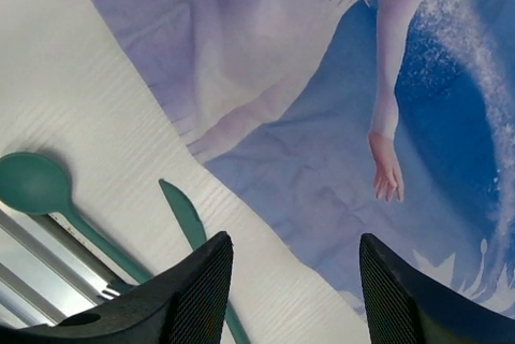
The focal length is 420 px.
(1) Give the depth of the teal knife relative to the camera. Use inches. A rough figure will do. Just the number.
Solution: 11
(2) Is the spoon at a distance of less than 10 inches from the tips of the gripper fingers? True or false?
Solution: True.
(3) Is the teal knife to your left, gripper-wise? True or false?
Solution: True.
